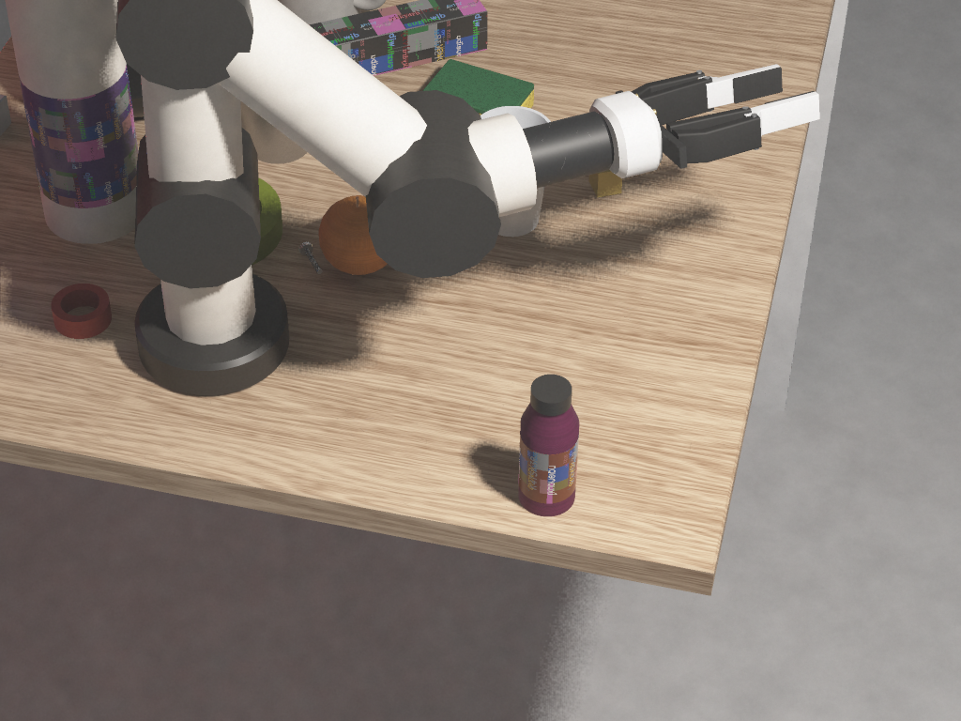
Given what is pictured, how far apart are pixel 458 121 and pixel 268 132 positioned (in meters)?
0.381

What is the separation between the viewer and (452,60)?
76.15 inches

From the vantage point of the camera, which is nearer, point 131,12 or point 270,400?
point 131,12

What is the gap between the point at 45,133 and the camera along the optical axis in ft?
5.598

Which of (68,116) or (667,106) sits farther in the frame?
(68,116)

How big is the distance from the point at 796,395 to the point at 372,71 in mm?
978

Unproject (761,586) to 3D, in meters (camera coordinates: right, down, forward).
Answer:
(0.338, 0.272, 2.487)

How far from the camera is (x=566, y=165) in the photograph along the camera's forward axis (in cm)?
150.8

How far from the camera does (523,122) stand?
1.772m

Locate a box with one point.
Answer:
(409, 34)

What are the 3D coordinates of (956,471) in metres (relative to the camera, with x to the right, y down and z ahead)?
(0.605, 0.141, 2.624)

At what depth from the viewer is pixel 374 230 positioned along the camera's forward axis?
146.2 cm

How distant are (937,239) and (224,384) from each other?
157.4 centimetres

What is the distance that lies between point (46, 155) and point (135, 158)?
7.8 cm

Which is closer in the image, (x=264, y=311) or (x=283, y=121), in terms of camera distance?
(x=283, y=121)

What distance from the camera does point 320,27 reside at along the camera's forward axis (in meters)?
1.937

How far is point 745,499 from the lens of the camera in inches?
101.84

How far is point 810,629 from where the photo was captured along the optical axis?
8.005 ft
